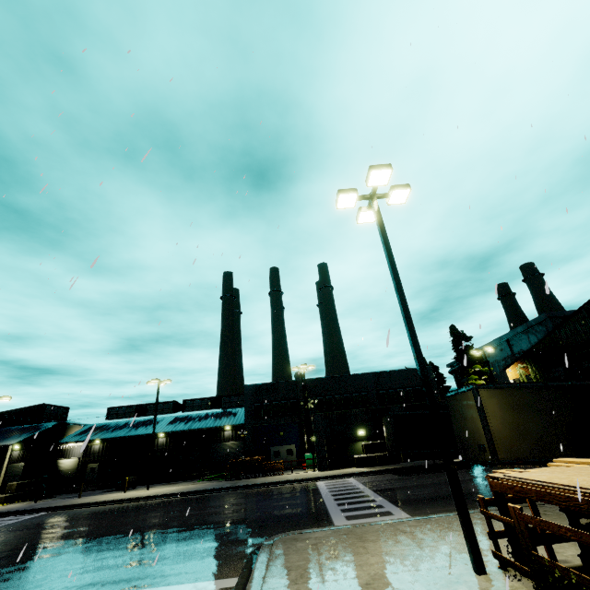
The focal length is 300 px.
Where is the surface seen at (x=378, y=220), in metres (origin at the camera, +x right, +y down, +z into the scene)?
(2.68, -2.38, 9.46)

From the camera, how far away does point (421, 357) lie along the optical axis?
7.48 m

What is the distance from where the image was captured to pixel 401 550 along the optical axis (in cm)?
718

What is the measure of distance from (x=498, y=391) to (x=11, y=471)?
2058 inches

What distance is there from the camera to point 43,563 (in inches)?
398

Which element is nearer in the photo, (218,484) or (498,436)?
(498,436)

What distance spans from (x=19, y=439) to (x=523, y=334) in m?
70.2

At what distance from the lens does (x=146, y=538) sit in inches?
467

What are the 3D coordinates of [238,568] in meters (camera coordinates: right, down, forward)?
(-1.52, 7.35, 7.93)

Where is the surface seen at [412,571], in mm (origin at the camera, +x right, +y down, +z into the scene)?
(2423, 5692, 6082)

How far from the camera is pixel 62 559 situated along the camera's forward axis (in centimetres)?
1040

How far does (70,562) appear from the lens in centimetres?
990

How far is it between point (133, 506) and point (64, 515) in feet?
14.1

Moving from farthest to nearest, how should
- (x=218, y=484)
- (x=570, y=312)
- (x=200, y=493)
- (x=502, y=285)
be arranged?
(x=502, y=285) → (x=570, y=312) → (x=218, y=484) → (x=200, y=493)

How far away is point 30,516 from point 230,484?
13943mm

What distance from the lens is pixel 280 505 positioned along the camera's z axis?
15.5m

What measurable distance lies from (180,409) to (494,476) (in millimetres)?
51708

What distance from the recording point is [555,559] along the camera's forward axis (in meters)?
5.79

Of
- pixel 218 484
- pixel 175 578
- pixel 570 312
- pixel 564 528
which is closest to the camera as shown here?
pixel 564 528

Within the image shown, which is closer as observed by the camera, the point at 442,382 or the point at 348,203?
the point at 348,203

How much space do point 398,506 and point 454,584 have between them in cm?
830

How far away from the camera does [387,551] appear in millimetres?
7215

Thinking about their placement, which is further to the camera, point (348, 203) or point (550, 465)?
point (348, 203)
